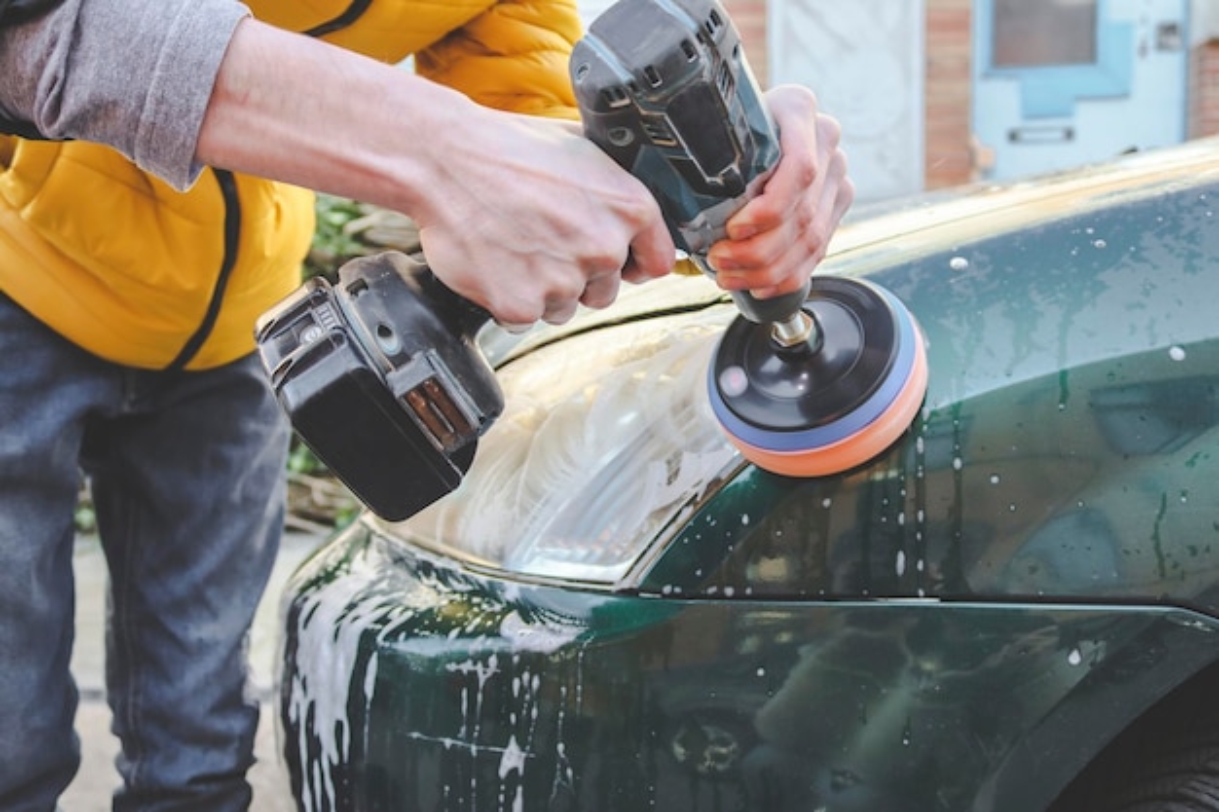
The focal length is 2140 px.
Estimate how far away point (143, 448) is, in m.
1.431
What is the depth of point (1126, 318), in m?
1.059
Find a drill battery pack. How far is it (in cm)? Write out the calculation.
Pixel: (382, 380)
Opposite edges: (324, 279), (443, 495)
Apparent size = √((443 − 324)² + (495 − 279)²) = 247 px
Physical size ≈ 11.5 cm
Distance = focal length × physical size ÷ apparent size = 2140 × 11.5 ÷ 247 = 99.6 cm
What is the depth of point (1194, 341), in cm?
104.4
